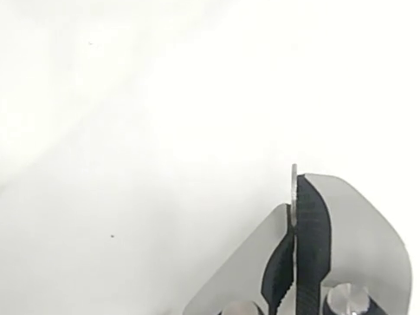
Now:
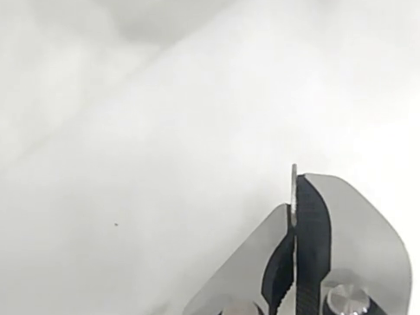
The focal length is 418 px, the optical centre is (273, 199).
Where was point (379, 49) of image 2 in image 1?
[215, 71]
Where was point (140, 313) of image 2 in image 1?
out of view
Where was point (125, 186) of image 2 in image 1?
out of view
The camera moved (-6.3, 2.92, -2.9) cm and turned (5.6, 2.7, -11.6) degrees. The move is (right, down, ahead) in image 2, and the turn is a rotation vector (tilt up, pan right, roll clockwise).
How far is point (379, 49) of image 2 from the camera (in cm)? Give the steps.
In image 1: (215, 71)
Lens distortion: small
Corrected for the turn = (215, 71) rotated by (-5.6, -2.7, 11.6) degrees = (219, 103)
Parallax in x = 219 - 379 = -160 px
Pixels from centre = 219 - 273 = -54 px
Depth = (focal length · move right - pixels from centre · move ahead) / parallax = (418 · (-6.3) - (-54) · (-2.9)) / (-160) = (-2633.4 - 156.6) / (-160) = -2790 / (-160) = 17.4 cm
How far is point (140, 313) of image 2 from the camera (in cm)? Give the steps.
In image 1: out of view, so can't triangulate
Depth by eye ≈ 13.4 cm
